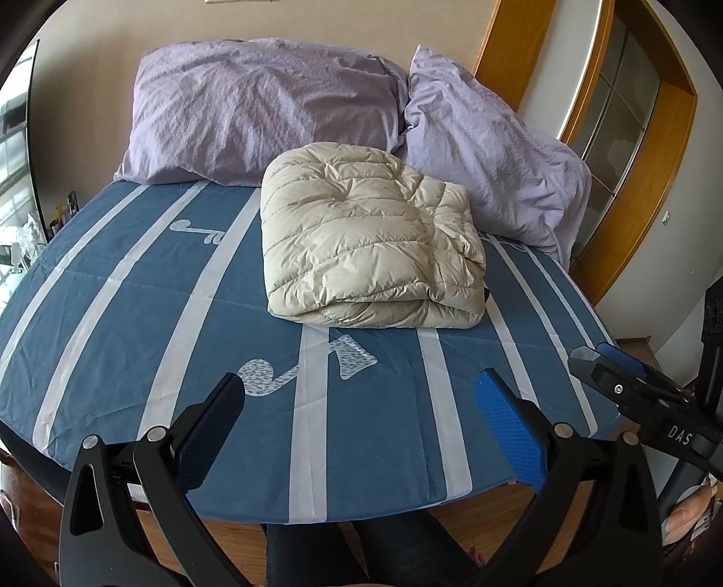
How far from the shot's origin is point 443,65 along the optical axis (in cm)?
42.8

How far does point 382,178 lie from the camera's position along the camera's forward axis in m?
0.370

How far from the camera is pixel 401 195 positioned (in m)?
0.367

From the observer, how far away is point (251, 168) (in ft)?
1.475

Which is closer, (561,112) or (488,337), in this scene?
(488,337)

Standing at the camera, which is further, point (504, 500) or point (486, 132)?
point (504, 500)

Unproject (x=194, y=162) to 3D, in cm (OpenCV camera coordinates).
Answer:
(-29.8, -23.5, 39.4)

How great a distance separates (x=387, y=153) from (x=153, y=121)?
46.2 cm

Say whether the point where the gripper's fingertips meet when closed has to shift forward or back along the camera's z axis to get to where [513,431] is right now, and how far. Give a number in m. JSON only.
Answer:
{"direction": "back", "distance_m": 0.057}

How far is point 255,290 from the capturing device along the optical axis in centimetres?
29.4

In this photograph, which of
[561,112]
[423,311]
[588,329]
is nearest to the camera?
[423,311]

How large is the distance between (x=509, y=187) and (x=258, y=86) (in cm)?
57.6

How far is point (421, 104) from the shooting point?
47.3 cm

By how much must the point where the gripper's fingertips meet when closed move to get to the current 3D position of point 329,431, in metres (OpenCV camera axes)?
(-0.025, 0.078, 0.075)

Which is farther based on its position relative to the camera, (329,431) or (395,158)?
(395,158)

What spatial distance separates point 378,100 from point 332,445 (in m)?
0.591

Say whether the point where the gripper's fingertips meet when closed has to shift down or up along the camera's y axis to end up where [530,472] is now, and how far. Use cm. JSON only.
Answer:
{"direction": "down", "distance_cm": 1.8}

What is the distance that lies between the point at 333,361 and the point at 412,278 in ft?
0.353

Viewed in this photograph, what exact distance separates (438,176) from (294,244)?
0.387 metres

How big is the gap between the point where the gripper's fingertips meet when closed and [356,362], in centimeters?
13.6

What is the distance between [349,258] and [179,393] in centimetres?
19.6

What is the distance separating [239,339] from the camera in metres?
0.244

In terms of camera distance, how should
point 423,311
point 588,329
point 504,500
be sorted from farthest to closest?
point 504,500
point 588,329
point 423,311

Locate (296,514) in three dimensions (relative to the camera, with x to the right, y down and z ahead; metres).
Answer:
(-0.046, 0.159, 0.149)

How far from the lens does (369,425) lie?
218mm

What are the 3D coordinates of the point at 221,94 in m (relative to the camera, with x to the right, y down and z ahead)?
(-0.253, -0.361, 0.360)

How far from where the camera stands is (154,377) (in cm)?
18.7
